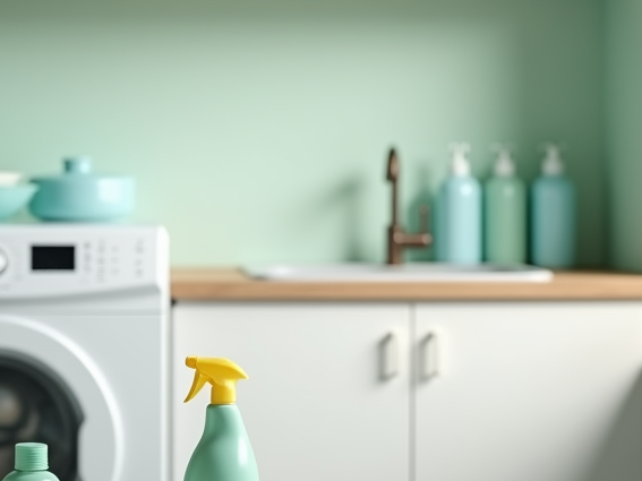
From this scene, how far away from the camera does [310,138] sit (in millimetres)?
3580

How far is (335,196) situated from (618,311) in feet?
2.72

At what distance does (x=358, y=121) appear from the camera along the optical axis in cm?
359

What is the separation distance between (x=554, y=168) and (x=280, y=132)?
0.70 metres

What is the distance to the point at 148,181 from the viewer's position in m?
3.53

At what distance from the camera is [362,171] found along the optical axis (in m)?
3.59

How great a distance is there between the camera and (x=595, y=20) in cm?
365

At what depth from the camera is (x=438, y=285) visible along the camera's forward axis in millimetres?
3038

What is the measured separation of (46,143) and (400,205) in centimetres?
93

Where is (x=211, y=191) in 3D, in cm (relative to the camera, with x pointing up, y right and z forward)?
(13, -28, 355)

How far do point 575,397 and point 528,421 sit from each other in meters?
0.12

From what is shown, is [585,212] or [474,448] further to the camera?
[585,212]

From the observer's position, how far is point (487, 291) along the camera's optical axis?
304 centimetres

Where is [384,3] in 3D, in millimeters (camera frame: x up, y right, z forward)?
(611, 163, 3582)

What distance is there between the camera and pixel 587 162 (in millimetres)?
3672

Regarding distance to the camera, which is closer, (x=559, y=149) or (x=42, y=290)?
(x=42, y=290)

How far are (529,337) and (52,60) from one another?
54.9 inches

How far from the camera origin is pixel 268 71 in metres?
3.56

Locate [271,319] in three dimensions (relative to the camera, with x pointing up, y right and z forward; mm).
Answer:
(-172, -109, 3011)

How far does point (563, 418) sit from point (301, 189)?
0.92 metres

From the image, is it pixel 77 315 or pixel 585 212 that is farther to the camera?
pixel 585 212
